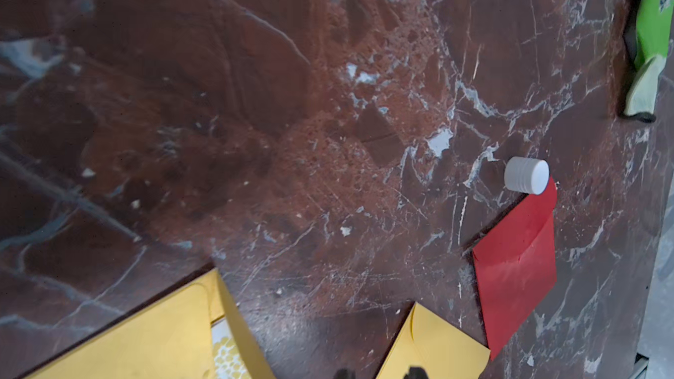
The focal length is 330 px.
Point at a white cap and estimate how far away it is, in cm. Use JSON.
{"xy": [526, 172], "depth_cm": 23.6}
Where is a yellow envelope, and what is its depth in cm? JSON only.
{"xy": [430, 346], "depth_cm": 22.0}
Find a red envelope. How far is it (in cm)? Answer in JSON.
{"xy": [516, 271], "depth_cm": 27.2}
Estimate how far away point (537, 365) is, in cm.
33.9
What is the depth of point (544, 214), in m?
0.279
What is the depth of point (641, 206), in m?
0.471
